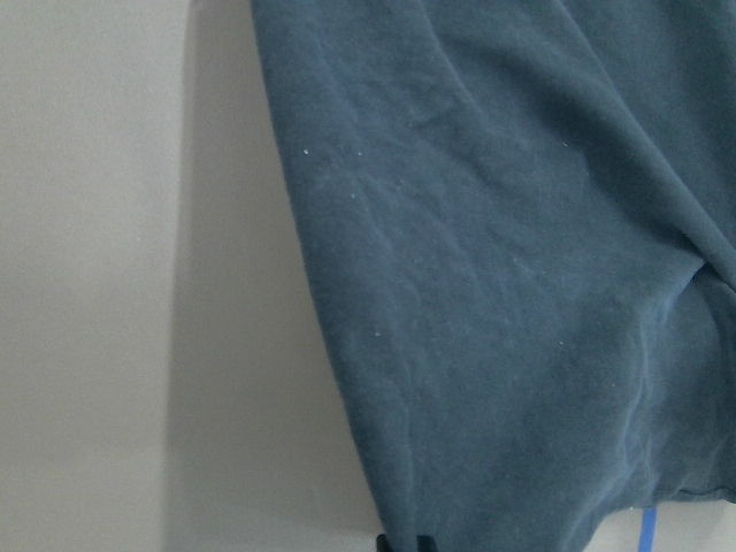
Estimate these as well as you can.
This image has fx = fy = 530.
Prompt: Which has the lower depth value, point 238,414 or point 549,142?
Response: point 238,414

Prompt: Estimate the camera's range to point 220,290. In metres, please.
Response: approximately 0.187 metres

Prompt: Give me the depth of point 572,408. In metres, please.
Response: approximately 0.212 metres

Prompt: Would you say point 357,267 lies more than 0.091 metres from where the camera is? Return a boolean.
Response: true

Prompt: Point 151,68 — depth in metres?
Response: approximately 0.177 metres

